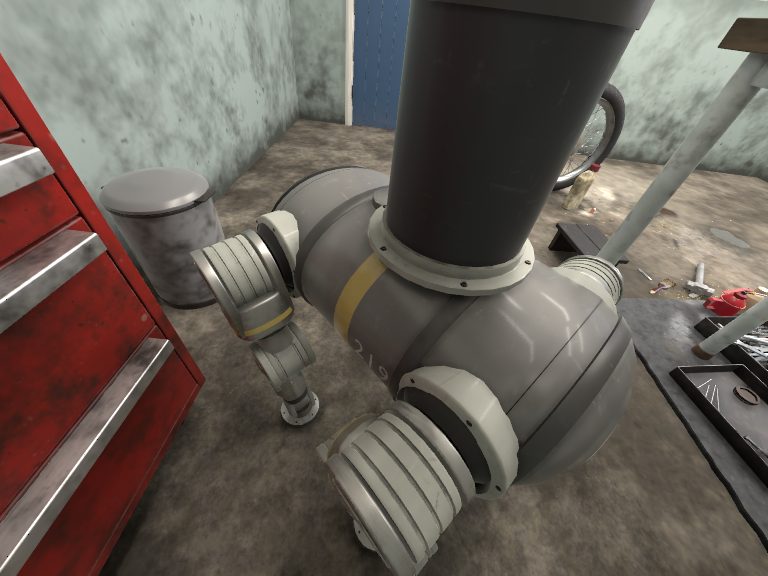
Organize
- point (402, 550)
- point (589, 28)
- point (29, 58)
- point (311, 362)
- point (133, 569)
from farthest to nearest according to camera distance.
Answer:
point (29, 58) → point (133, 569) → point (311, 362) → point (402, 550) → point (589, 28)

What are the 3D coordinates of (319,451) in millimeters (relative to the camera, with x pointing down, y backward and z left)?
(202, -362, 80)

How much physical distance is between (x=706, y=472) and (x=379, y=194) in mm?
1083

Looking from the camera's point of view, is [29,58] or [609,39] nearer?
[609,39]

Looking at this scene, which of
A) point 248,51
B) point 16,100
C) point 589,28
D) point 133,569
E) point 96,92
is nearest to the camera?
point 589,28

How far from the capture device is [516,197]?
0.781ft

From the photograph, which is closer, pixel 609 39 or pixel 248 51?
pixel 609 39

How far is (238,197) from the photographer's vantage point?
150.0cm

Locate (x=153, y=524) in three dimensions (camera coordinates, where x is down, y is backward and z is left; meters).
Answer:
(0.463, -0.574, 0.452)

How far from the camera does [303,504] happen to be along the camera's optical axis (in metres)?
0.620

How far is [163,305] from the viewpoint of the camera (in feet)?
3.148

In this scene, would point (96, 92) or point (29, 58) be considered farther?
point (96, 92)

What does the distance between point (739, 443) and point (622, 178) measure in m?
2.172

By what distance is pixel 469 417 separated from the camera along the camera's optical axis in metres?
0.234

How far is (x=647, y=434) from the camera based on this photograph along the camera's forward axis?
807mm

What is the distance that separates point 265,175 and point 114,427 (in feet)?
5.242

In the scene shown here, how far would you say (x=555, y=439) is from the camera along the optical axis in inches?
9.28

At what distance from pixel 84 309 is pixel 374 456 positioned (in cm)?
40.8

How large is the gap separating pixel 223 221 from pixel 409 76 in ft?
4.418

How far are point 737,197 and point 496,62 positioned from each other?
337.6cm

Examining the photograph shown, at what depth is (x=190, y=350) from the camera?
852 mm

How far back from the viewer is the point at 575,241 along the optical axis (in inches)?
49.73

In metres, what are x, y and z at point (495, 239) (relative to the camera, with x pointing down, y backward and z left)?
(-0.044, -0.265, -0.101)
